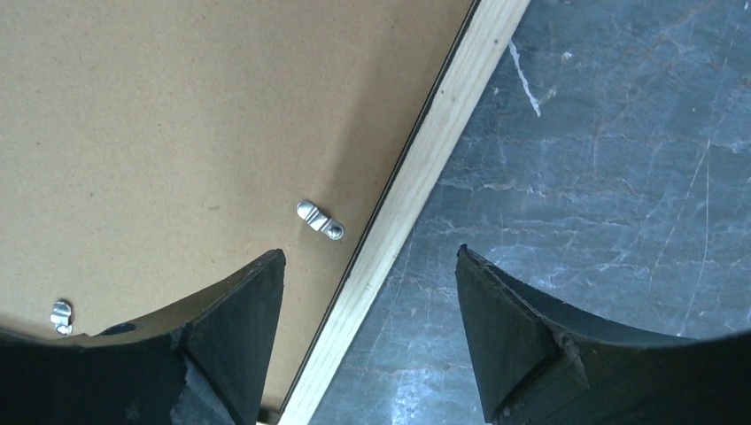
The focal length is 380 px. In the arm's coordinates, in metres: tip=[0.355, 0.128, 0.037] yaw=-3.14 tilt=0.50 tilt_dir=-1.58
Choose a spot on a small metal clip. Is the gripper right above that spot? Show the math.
Small metal clip: at (324, 225)
Spot straight below the gripper: (369, 244)
Gap right in the picture ≈ -0.020 m
Gap up in the picture ≈ 0.004 m
Picture right, in the arm's axes = (cos(yaw), sin(yaw)) = (cos(-3.14), sin(-3.14)) = (-1.000, -0.002)
Picture up, in the arm's axes = (-sin(yaw), cos(yaw)) = (0.002, -1.000)
Move = gap right × picture right + gap up × picture up = -0.020 × (-1.000, -0.002) + 0.004 × (0.002, -1.000) = (0.020, -0.004) m
Goal = tip + move = (0.355, 0.128) + (0.020, -0.004) = (0.375, 0.124) m
Length of the move = √(0.020² + (-0.004)²) = 0.02040 m
Lined up (within 0.02 m)? 0.02040 ≥ 0.02, so no
